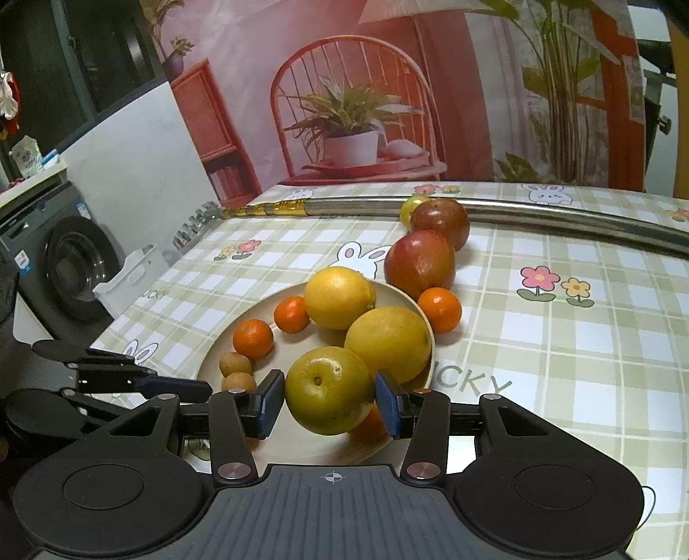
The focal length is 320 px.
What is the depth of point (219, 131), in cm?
81.7
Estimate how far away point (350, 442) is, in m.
0.20
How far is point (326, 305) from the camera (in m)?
0.26
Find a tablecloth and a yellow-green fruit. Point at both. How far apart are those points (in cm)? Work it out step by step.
Tablecloth: at (559, 345), depth: about 20.5 cm
Yellow-green fruit: at (329, 389), depth: about 13.0 cm
Difference in the image plane: about 18.0 cm
Depth difference = 20.5 - 13.0 = 7.5 cm
Straight-line distance = sqrt(difference in the image plane^2 + depth difference^2) = sqrt(18.0^2 + 7.5^2) = 19.5 cm
